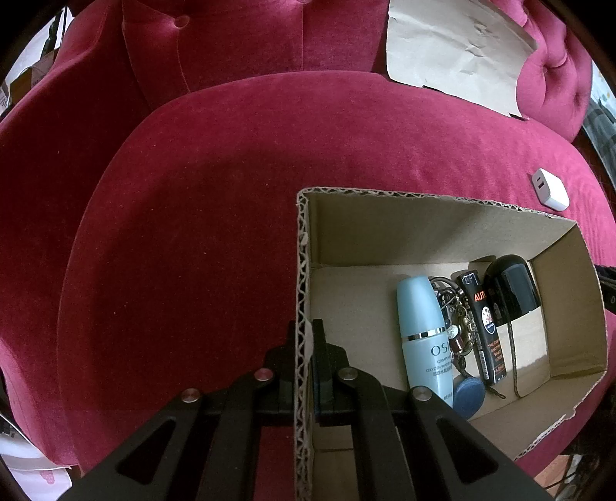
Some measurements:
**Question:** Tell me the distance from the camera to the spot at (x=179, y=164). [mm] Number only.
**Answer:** 190

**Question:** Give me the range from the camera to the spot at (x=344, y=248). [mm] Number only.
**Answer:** 125

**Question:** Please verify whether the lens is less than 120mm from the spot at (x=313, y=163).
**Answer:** No.

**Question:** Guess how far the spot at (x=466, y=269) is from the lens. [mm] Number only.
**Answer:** 139

